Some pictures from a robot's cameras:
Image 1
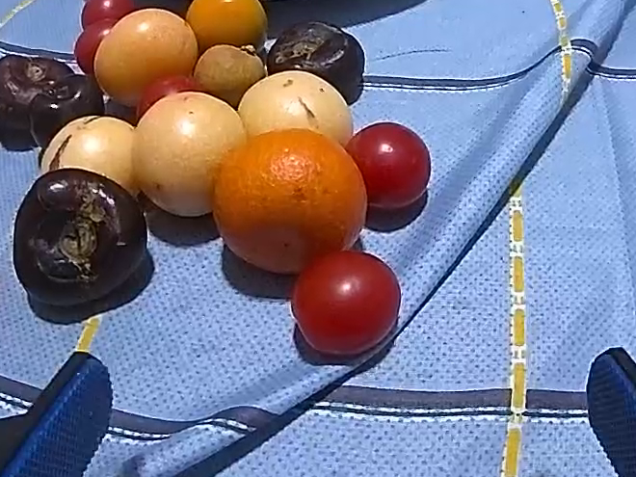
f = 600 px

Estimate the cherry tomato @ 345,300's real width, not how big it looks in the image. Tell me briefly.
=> Best guess: 3.0 cm.
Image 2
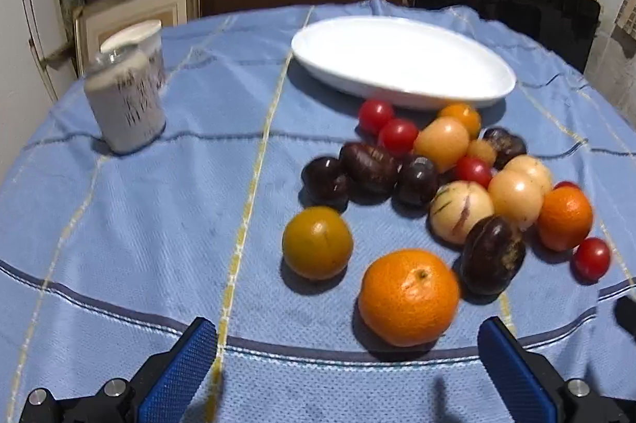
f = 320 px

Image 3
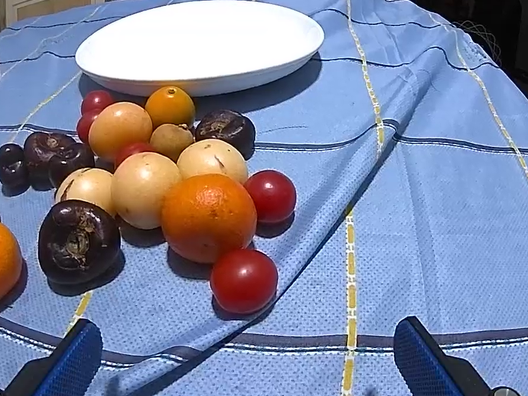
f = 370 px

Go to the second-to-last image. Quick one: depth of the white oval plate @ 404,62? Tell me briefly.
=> About 34.8 cm.
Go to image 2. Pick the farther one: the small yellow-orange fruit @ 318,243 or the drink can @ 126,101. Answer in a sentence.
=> The drink can, it's more distant.
